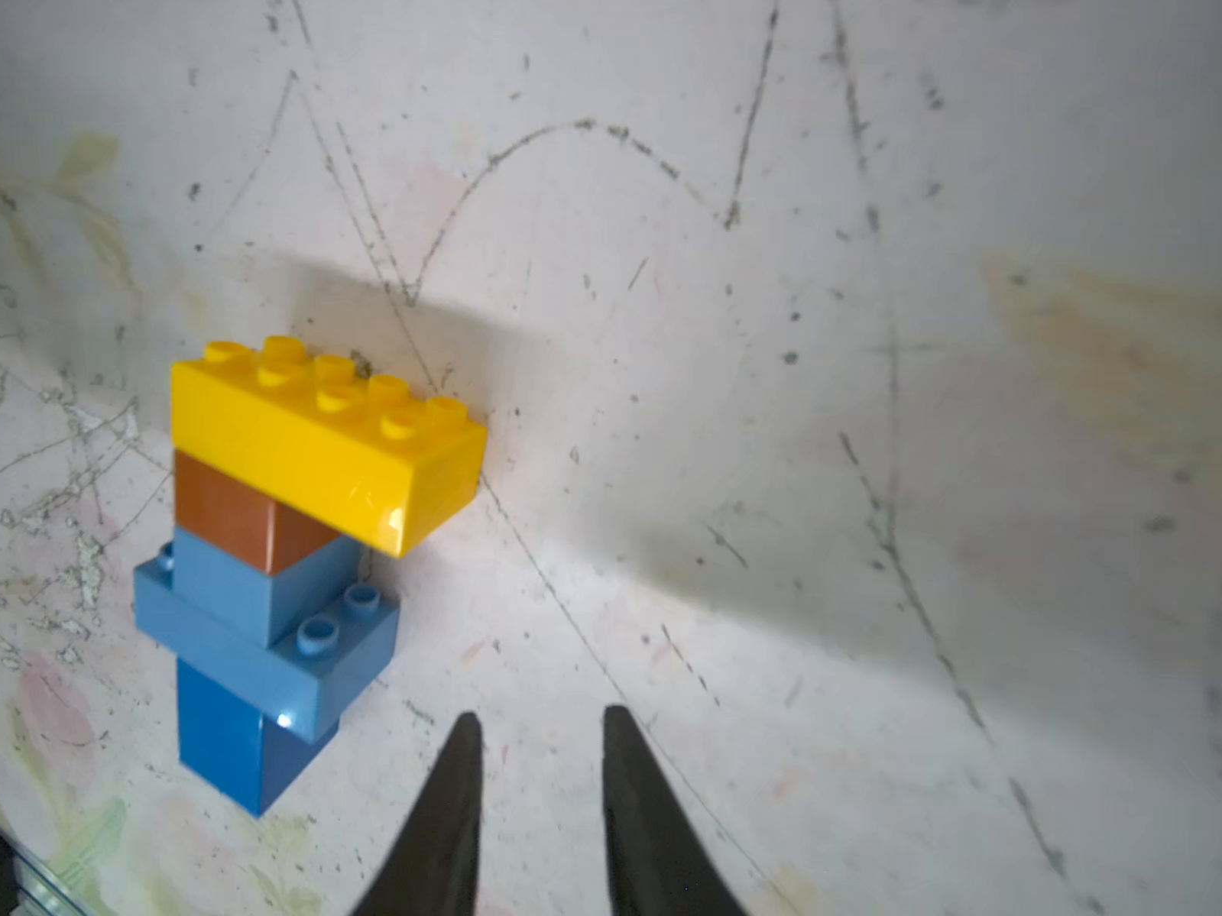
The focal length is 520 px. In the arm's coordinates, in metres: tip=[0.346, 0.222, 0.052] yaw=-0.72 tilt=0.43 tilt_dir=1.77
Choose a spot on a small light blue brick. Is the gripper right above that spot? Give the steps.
Small light blue brick: at (264, 605)
Spot straight below the gripper: (587, 639)
Offset right in the image ≈ -0.071 m
Offset up in the image ≈ 0.010 m
Image right, in the arm's axes = (cos(yaw), sin(yaw)) = (cos(-0.72), sin(-0.72)) = (0.752, -0.659)
Image up, in the arm's axes = (-sin(yaw), cos(yaw)) = (0.659, 0.752)
Move = offset right × image right + offset up × image up = -0.071 × (0.752, -0.659) + 0.010 × (0.659, 0.752) = (-0.047, 0.054) m
Goal = tip + move = (0.346, 0.222) + (-0.047, 0.054) = (0.299, 0.276) m
Length of the move = √((-0.047)² + 0.054²) = 0.072 m
Lined up (within 0.02 m)? 0.072 ≥ 0.02, so no
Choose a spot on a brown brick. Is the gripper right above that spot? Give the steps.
Brown brick: at (228, 513)
Spot straight below the gripper: (587, 639)
Offset right in the image ≈ -0.077 m
Offset up in the image ≈ 0.031 m
Image right, in the arm's axes = (cos(yaw), sin(yaw)) = (cos(-0.72), sin(-0.72)) = (0.752, -0.659)
Image up, in the arm's axes = (-sin(yaw), cos(yaw)) = (0.659, 0.752)
Move = offset right × image right + offset up × image up = -0.077 × (0.752, -0.659) + 0.031 × (0.659, 0.752) = (-0.037, 0.074) m
Goal = tip + move = (0.346, 0.222) + (-0.037, 0.074) = (0.309, 0.296) m
Length of the move = √((-0.037)² + 0.074²) = 0.083 m
Lined up (within 0.02 m)? 0.083 ≥ 0.02, so no
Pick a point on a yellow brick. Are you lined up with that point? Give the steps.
Yellow brick: at (371, 459)
Spot straight below the gripper: (587, 639)
Offset right in the image ≈ -0.036 m
Offset up in the image ≈ 0.047 m
Image right, in the arm's axes = (cos(yaw), sin(yaw)) = (cos(-0.72), sin(-0.72)) = (0.752, -0.659)
Image up, in the arm's axes = (-sin(yaw), cos(yaw)) = (0.659, 0.752)
Move = offset right × image right + offset up × image up = -0.036 × (0.752, -0.659) + 0.047 × (0.659, 0.752) = (0.004, 0.059) m
Goal = tip + move = (0.346, 0.222) + (0.004, 0.059) = (0.350, 0.281) m
Length of the move = √(0.004² + 0.059²) = 0.059 m
Lined up (within 0.02 m)? 0.059 ≥ 0.02, so no
